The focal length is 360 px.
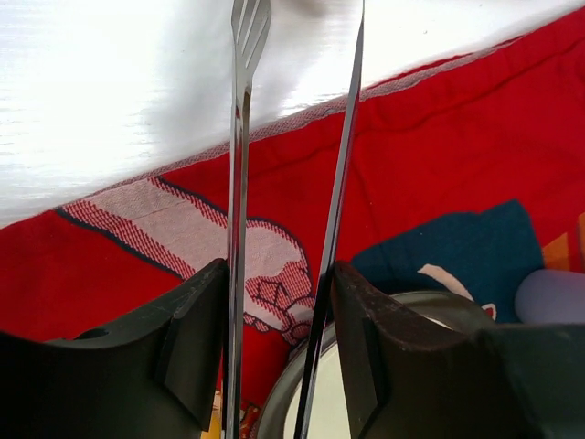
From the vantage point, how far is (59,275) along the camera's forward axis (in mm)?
195

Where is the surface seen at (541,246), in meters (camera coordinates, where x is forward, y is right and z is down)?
(0.312, 0.217, 0.019)

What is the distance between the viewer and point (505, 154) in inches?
10.65

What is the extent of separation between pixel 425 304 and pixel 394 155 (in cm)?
10.6

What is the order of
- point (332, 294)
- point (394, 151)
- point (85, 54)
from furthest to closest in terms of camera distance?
point (394, 151) > point (85, 54) > point (332, 294)

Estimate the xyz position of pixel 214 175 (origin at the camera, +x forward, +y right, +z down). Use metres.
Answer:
(0.207, -0.047, -0.029)

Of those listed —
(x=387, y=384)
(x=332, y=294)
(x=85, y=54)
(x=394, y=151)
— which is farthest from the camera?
(x=394, y=151)

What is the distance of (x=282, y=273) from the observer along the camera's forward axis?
0.796 ft

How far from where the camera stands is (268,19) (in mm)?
205

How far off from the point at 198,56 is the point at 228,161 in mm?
61

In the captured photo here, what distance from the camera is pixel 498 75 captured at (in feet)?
0.809

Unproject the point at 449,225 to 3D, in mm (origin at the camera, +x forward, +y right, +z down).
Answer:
(272, 118, 1)

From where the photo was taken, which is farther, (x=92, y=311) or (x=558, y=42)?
(x=558, y=42)

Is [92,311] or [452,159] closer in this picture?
[92,311]

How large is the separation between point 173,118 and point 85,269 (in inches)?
3.88

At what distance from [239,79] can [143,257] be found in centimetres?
11.5

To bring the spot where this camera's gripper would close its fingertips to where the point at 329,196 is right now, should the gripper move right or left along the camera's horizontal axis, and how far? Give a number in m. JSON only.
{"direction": "right", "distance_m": 0.028}

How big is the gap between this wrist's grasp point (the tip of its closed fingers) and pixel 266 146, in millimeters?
89

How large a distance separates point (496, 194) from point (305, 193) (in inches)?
6.28

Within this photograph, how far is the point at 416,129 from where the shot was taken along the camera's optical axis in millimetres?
241

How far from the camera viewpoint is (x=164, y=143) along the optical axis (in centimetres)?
20.5

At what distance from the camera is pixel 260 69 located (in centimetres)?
21.1

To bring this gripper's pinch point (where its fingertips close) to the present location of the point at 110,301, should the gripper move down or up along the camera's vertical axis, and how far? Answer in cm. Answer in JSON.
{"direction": "down", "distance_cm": 2.9}

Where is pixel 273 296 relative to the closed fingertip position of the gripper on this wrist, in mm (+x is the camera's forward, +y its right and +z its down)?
(96, -9, 33)

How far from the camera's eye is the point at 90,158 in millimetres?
196

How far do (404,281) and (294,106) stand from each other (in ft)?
0.497

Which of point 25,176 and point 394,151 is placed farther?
point 394,151
